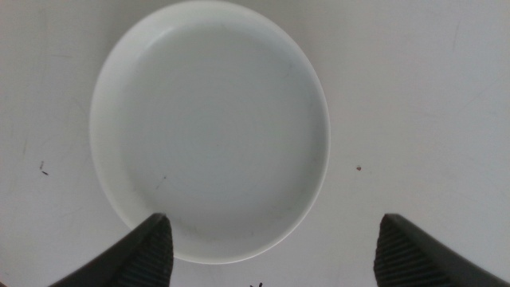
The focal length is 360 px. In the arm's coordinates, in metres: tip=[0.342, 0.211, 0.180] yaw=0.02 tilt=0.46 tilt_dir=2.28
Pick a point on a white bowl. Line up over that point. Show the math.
White bowl: at (209, 127)
Spot straight below the gripper: (328, 184)
Gap right in the image ≈ -0.091 m
Gap up in the image ≈ 0.043 m
Image right, in the arm's axes = (cos(yaw), sin(yaw)) = (cos(0.02), sin(0.02)) = (1.000, 0.020)
Image up, in the arm's axes = (-sin(yaw), cos(yaw)) = (-0.020, 1.000)
Move = gap right × image right + gap up × image up = -0.091 × (1.000, 0.020) + 0.043 × (-0.020, 1.000) = (-0.092, 0.041) m
Target = tip + move = (0.342, 0.211) + (-0.092, 0.041) = (0.250, 0.252) m
Distance to move = √((-0.092)² + 0.041²) = 0.101 m
Lined up before moving (within 0.02 m)? 0.101 ≥ 0.02, so no
